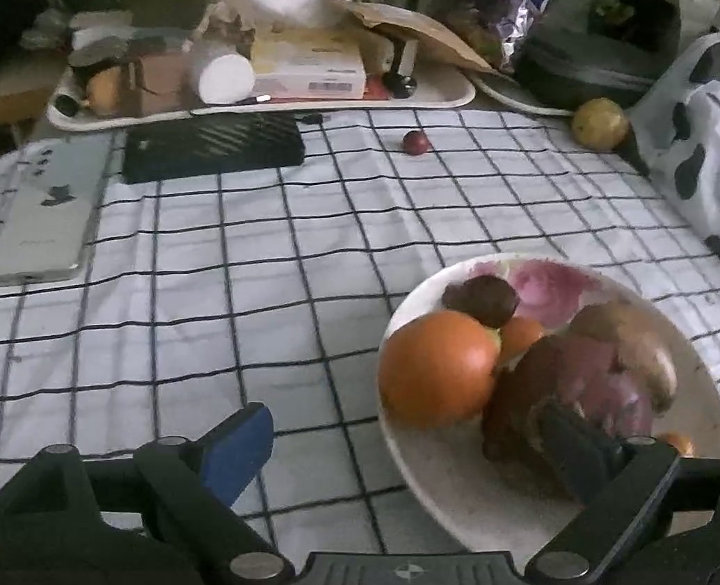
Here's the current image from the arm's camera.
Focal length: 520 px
Quick one: depth of the surface at (527, 179) in m?
0.428 meters.
Which sits further from the lens, the surface at (187, 148) or the surface at (335, 259)?
The surface at (187, 148).
Relative to the camera, is the surface at (46, 466) nearer than the surface at (332, 125)?
Yes.
How far off is the surface at (335, 259) from the surface at (707, 309) in m?
0.289 meters.
I'm checking: the surface at (524, 76) further than 0.8 meters from the camera?
No.
Find the depth of the surface at (707, 309). (in m)
0.339 meters.
